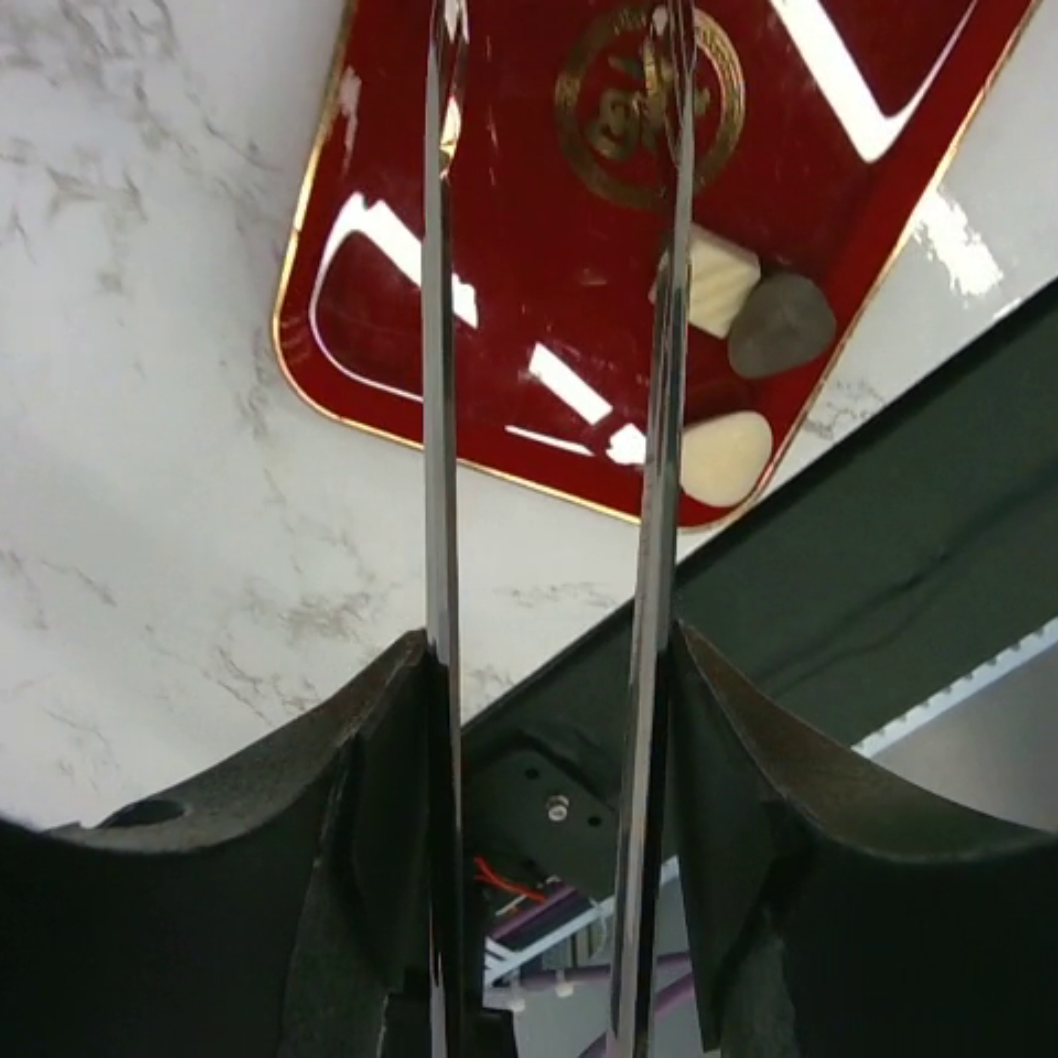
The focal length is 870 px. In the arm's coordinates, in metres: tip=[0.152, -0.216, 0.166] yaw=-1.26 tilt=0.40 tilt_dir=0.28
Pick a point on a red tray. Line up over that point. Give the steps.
Red tray: at (836, 104)
Spot straight below the gripper: (546, 370)
Error right in the picture ≈ 0.086 m
Error up in the picture ≈ 0.081 m
Picture right, in the arm's axes = (cos(yaw), sin(yaw)) = (cos(-1.26), sin(-1.26)) = (0.306, -0.952)
Picture up, in the arm's axes = (-sin(yaw), cos(yaw)) = (0.952, 0.306)
Move = error right × picture right + error up × picture up = 0.086 × (0.306, -0.952) + 0.081 × (0.952, 0.306) = (0.103, -0.057) m
Goal = tip + move = (0.152, -0.216) + (0.103, -0.057) = (0.255, -0.273) m
Distance to move = √(0.103² + (-0.057)²) = 0.118 m
Lined up before the move (within 0.02 m)? 0.118 ≥ 0.02, so no
